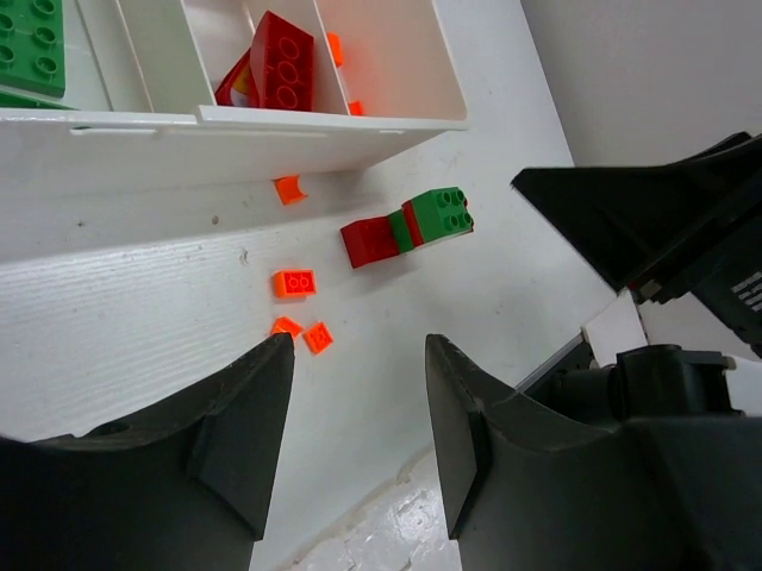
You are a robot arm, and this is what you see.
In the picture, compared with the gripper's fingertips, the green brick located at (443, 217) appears higher.
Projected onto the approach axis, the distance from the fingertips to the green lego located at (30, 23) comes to 6.1 inches.
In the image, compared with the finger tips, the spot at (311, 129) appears higher.
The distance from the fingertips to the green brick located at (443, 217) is 6.9 inches.
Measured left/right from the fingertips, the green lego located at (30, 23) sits 6.3 inches left.
